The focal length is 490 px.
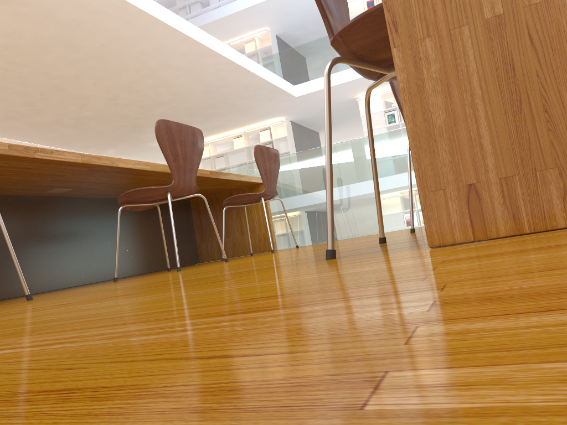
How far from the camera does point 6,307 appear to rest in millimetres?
1156

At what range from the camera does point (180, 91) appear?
8.28 meters

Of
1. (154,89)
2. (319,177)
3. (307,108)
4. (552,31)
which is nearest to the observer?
(552,31)

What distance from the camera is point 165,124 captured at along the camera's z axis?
2.23 m

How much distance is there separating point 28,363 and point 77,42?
698cm

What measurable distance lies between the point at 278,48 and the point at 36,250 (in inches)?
367

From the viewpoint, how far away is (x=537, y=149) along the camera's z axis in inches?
22.8

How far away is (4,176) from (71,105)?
660 cm

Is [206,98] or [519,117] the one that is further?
[206,98]

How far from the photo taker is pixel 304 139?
38.1ft

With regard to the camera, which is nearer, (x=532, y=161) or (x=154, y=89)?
(x=532, y=161)

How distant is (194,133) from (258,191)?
161 centimetres

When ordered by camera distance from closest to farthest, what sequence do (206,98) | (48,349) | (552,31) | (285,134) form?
(48,349) → (552,31) → (206,98) → (285,134)

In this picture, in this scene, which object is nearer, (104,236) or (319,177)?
(104,236)

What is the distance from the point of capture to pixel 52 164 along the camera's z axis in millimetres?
2177

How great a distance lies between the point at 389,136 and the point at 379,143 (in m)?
0.09

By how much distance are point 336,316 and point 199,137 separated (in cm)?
234

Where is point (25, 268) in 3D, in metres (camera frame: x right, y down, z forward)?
(-1.42, 0.31, 2.70)

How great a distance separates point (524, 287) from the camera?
22cm

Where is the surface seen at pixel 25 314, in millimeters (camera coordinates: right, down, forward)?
(-380, 150, 725)

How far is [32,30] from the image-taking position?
5876mm

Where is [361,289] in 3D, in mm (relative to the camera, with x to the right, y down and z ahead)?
(50, 49, 314)

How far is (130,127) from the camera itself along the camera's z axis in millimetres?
9684
